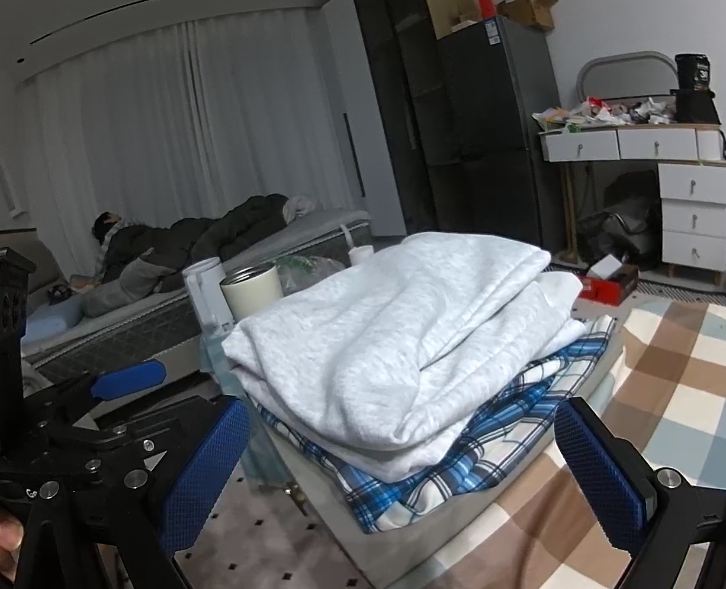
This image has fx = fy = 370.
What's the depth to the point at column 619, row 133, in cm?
113
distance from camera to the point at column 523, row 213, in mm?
1723
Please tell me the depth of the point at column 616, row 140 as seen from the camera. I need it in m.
1.16
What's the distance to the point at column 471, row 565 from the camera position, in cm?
20
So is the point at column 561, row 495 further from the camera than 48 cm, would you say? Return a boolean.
False
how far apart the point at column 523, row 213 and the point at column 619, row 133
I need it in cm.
68
